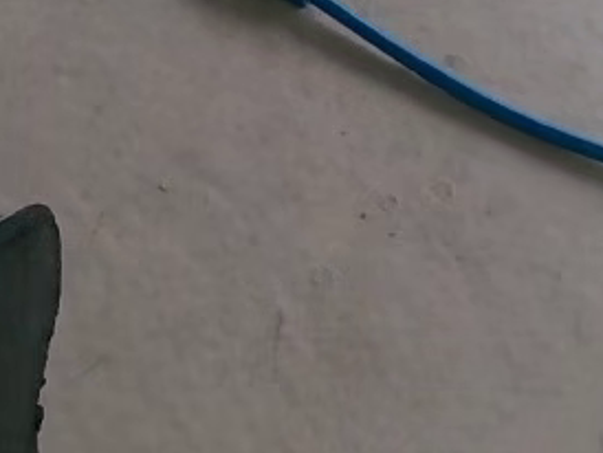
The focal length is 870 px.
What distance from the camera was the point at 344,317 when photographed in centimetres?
18.2

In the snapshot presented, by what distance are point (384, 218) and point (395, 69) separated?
41mm

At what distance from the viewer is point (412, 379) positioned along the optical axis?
17.9cm

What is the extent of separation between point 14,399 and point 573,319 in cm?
13.8

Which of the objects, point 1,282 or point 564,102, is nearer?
point 1,282

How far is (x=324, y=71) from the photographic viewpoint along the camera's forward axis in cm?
20.6

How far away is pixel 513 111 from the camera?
8.23 inches

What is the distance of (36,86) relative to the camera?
187 mm

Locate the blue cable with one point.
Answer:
(544, 117)

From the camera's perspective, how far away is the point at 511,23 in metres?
0.226

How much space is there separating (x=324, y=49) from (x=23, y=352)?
0.138 metres

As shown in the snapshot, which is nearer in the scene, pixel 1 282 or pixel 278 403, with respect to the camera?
pixel 1 282

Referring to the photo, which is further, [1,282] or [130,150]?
[130,150]

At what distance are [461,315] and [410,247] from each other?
0.018 metres

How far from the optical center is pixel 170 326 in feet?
0.570

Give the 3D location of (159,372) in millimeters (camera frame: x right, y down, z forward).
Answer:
(-27, 28, 170)

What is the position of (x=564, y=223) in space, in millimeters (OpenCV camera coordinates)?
(61, -1, 203)

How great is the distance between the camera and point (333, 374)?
0.177 meters
